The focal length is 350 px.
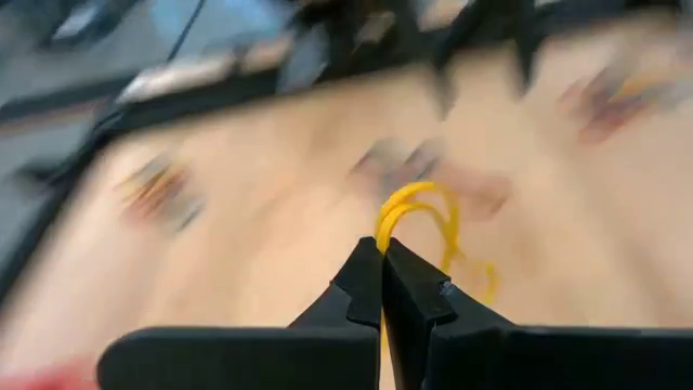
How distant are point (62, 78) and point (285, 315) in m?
3.71

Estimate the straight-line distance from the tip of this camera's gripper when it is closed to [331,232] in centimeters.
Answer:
20.1

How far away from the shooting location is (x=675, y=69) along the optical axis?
1.105 feet

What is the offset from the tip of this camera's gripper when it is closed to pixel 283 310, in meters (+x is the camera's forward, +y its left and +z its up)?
(0.162, 0.061, -0.068)

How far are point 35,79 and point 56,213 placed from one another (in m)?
3.67

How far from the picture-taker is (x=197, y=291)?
0.30m

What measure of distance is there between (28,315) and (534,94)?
0.54 meters

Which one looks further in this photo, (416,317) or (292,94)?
(292,94)

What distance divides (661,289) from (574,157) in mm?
122

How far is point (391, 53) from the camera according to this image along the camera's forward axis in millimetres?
434

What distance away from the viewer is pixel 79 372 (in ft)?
0.91

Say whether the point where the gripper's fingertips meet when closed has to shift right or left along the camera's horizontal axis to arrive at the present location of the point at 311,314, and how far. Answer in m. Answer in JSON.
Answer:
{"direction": "left", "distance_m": 0.017}

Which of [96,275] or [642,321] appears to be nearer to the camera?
[642,321]

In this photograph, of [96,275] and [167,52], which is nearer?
[96,275]

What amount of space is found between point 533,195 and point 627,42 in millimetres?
243

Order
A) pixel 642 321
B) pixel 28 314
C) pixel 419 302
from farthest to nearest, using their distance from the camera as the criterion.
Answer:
pixel 28 314
pixel 642 321
pixel 419 302

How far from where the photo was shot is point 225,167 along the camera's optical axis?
398mm

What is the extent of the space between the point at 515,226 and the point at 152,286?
316mm

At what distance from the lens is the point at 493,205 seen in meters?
0.29

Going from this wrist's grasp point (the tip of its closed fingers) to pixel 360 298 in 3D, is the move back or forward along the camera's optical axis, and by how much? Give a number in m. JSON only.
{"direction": "back", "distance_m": 0.042}

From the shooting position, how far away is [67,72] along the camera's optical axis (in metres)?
3.00

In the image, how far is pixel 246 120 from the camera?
44.7 centimetres

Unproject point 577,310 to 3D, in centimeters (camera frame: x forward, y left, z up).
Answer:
(22.5, -14.8, -7.2)

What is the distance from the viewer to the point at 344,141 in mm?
380

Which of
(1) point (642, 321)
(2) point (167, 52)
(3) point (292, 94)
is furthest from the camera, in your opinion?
(2) point (167, 52)

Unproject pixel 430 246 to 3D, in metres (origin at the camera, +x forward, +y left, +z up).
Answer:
(0.278, -0.064, -0.038)

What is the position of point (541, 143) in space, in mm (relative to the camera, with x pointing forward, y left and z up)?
(317, -175, 50)
